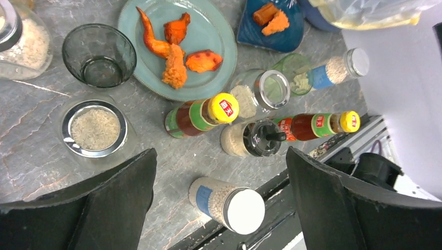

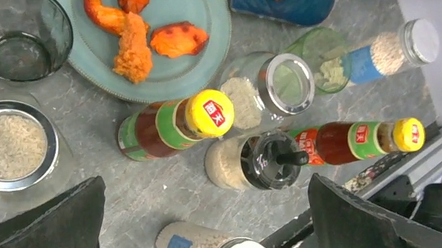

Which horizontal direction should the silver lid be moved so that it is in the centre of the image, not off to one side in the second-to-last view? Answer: Right
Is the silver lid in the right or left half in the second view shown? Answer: Left
